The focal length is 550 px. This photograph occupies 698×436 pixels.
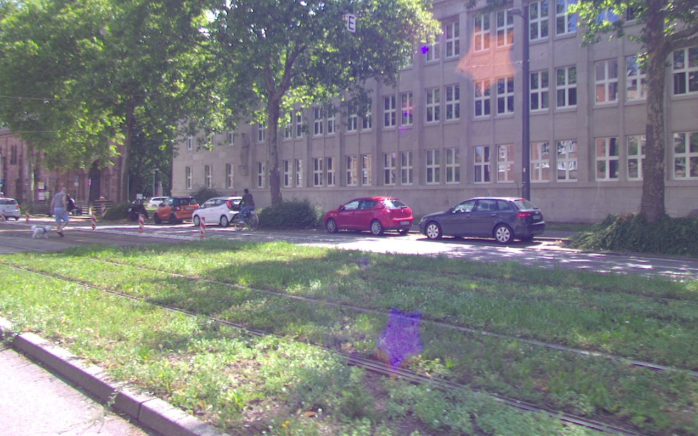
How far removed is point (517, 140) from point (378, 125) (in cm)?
976

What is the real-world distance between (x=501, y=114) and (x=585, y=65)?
4956 millimetres

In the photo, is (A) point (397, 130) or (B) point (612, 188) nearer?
(B) point (612, 188)

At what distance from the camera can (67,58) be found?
3105cm

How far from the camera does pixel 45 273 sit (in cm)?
1009

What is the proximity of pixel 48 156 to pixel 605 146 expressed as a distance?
177 ft

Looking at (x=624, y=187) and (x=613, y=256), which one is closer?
(x=613, y=256)

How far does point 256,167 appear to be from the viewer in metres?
43.3

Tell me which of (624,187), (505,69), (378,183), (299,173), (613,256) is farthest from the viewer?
(299,173)

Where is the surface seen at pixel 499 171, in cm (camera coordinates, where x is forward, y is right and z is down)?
(2855, 798, -240)

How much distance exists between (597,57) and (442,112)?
885 cm

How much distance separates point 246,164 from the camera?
43481 mm

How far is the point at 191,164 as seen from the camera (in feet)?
163

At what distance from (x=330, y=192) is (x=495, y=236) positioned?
2095cm

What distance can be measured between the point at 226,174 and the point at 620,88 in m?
31.5

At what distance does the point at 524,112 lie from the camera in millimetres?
21638

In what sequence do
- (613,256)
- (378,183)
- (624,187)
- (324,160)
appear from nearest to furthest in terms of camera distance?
(613,256), (624,187), (378,183), (324,160)

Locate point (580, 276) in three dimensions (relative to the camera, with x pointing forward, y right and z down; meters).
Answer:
(8.71, 3.74, 0.92)

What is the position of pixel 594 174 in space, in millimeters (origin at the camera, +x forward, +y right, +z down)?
(24685, 11367, -1966)

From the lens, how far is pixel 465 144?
2927cm

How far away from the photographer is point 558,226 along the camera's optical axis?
72.2 feet

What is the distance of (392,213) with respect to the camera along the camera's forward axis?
65.8 feet

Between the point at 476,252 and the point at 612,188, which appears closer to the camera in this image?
the point at 476,252
